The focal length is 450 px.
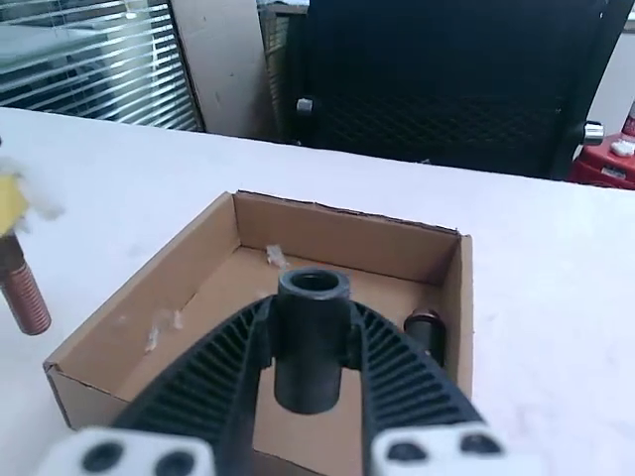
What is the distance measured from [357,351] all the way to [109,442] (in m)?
0.066

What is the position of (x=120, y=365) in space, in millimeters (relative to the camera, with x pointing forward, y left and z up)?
(218, 98, -62)

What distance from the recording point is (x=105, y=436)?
75 millimetres

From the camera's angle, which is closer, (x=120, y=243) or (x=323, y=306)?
(x=323, y=306)

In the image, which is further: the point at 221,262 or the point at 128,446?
the point at 221,262

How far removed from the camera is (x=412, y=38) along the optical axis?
2.327ft

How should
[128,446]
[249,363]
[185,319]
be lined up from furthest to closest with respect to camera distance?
[185,319], [249,363], [128,446]

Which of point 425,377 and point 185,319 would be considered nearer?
point 425,377

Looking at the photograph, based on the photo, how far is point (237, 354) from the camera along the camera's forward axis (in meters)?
0.104

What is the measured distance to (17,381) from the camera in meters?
0.222

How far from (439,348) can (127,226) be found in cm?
23.9

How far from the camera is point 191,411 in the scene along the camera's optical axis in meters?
0.087

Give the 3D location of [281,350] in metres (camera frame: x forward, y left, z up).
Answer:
(0.127, 0.012, -0.032)

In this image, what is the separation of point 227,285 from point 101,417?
0.111 meters

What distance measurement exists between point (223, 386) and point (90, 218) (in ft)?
0.967

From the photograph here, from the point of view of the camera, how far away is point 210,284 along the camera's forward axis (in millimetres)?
284

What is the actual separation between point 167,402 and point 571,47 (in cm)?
78.2

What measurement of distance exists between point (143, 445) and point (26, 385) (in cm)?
19.2

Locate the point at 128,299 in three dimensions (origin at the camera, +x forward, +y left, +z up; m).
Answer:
(0.217, 0.094, -0.030)

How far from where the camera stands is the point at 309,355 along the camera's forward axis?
12.3 cm

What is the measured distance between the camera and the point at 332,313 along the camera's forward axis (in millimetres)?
119

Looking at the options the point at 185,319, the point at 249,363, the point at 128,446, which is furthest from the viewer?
the point at 185,319

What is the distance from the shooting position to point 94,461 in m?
0.071
